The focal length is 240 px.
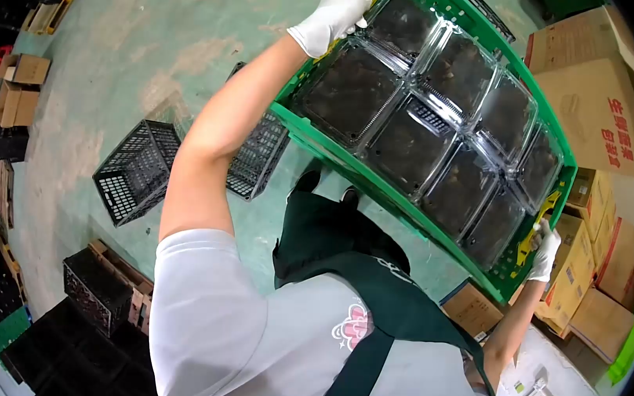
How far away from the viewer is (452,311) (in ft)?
4.17

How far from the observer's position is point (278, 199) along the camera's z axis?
1.30 metres

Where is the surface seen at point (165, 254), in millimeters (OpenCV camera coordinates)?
(-127, 47, 170)

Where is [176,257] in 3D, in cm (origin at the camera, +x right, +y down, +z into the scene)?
(-11.3, 4.8, 16.6)

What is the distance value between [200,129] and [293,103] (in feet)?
0.57

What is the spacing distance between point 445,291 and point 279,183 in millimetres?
1276

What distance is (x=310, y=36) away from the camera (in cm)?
22.9

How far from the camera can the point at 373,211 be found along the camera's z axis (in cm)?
131.8

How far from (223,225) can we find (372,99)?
29.8cm

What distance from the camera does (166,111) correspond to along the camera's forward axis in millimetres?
1158

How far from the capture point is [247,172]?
1260 millimetres

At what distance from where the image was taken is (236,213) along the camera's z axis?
1210mm

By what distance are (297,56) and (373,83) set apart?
0.557ft

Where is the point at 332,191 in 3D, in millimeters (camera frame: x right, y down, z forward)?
(88, -35, 1322)

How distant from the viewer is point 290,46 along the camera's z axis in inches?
8.88

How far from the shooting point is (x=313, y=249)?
1.393 ft
